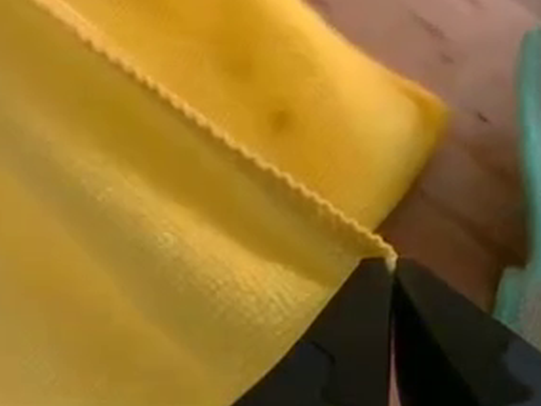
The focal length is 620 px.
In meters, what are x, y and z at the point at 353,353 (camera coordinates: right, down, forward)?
(0.010, 0.017, 0.071)

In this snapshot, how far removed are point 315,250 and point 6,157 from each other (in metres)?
0.086

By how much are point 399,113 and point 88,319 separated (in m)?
0.096

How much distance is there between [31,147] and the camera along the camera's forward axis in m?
0.166

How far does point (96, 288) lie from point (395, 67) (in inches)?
3.88

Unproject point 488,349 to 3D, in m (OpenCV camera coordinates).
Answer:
(0.025, 0.017, 0.070)

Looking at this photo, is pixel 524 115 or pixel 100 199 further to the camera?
pixel 100 199

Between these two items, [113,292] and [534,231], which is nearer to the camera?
[534,231]

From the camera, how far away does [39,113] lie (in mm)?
164

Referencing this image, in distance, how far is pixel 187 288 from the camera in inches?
5.93

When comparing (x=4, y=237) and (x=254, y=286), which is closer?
(x=254, y=286)

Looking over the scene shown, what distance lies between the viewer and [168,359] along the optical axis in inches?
6.24

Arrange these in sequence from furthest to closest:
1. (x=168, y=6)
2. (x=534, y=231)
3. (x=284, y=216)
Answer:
(x=168, y=6), (x=284, y=216), (x=534, y=231)

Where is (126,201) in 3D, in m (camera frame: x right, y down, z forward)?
(-0.035, -0.001, 0.156)

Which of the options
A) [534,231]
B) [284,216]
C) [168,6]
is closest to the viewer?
[534,231]

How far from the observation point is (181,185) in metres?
0.153

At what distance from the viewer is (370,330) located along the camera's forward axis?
0.077 m

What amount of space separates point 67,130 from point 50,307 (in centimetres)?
4.6

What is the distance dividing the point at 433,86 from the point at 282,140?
4.5 centimetres

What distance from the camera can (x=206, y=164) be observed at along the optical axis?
151mm

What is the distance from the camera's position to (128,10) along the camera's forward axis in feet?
0.567

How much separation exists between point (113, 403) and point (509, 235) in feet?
0.370

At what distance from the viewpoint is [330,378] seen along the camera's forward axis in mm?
65
